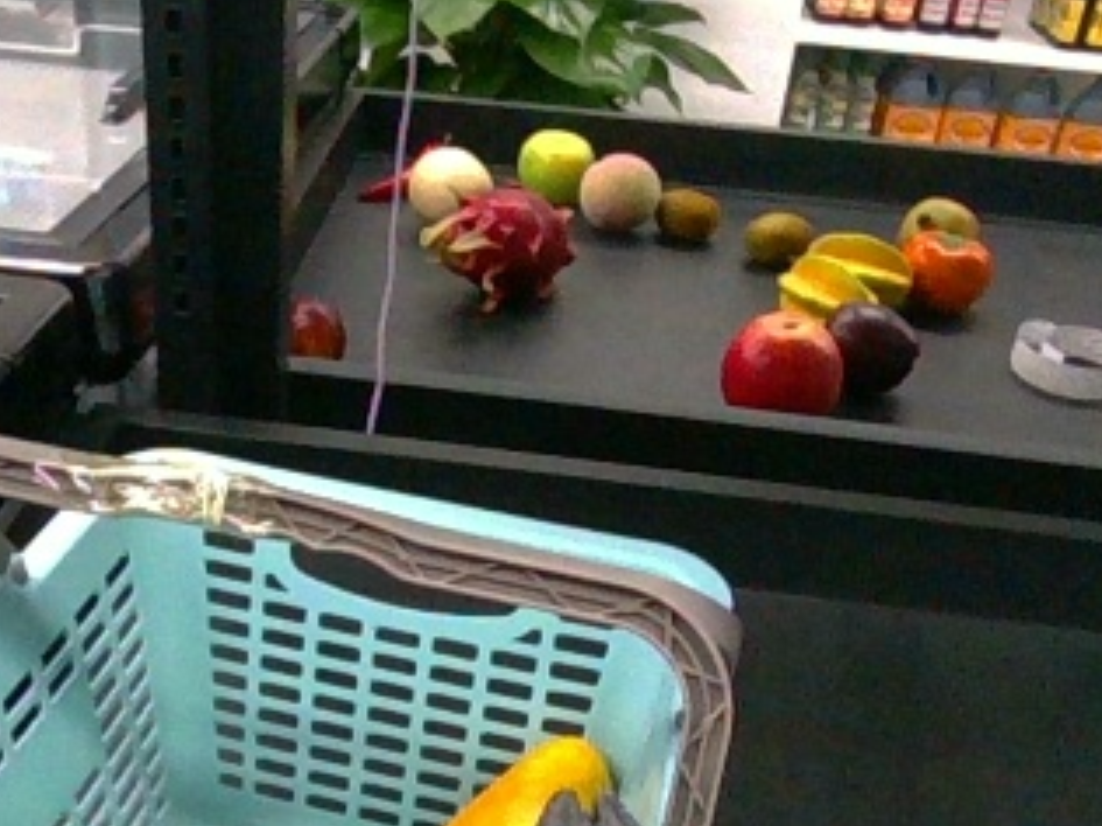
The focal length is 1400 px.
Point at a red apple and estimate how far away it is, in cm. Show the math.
Position in the image: (781, 358)
Opposite edges: (725, 362), (841, 362)
Span in pixels = 841 − 725 = 116 px
True span ≈ 9.0 cm
Distance from the camera = focal length × true span ÷ span in pixels = 1400 × 9.0 ÷ 116 = 108.6 cm
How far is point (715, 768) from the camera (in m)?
0.373
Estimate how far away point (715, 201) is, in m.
1.572
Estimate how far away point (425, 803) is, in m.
0.691
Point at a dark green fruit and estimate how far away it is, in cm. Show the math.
Position in the image: (876, 341)
Opposite edges: (866, 302), (888, 391)
Span in pixels = √((888 − 866)² + (391 − 302)²) = 92 px
True span ≈ 7.6 cm
Distance from the camera = focal length × true span ÷ span in pixels = 1400 × 7.6 ÷ 92 = 115.7 cm
